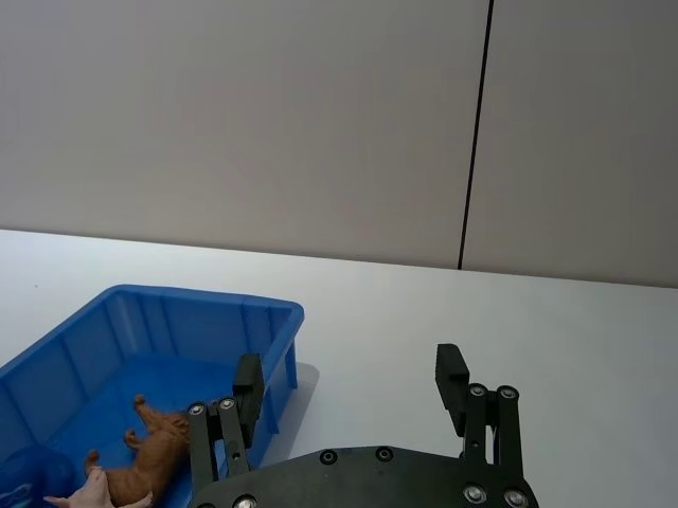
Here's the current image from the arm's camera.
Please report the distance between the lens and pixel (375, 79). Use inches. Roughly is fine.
around 18 in
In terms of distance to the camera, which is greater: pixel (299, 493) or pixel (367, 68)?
pixel (367, 68)
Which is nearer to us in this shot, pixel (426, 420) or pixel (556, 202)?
pixel (426, 420)
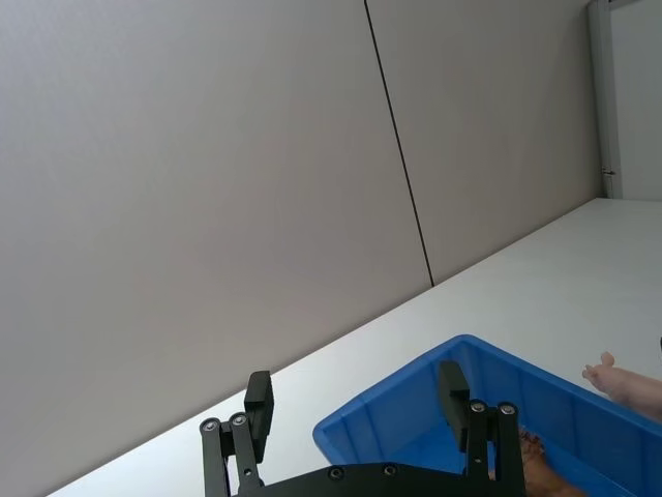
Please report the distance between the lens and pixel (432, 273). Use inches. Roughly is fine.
around 26 in
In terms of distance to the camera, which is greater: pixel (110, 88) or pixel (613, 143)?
pixel (613, 143)
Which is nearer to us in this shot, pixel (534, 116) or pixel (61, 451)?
pixel (61, 451)
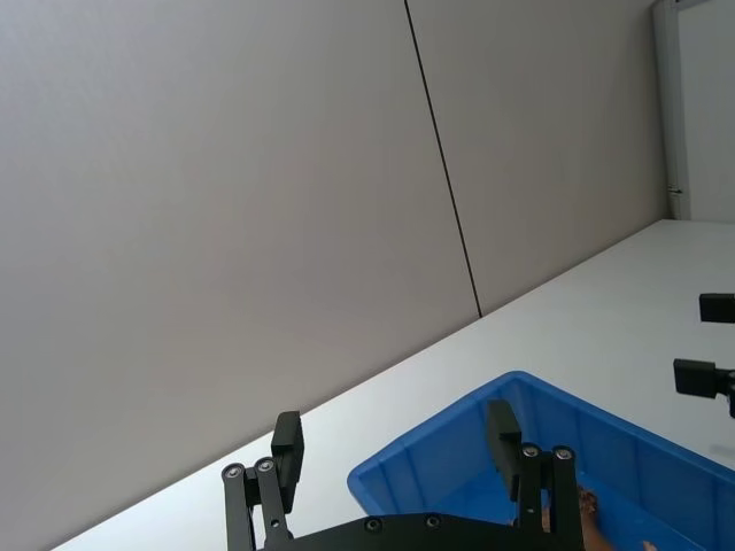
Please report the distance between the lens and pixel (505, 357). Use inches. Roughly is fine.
around 21 in
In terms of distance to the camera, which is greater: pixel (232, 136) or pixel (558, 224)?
pixel (558, 224)
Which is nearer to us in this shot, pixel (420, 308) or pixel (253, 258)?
pixel (253, 258)
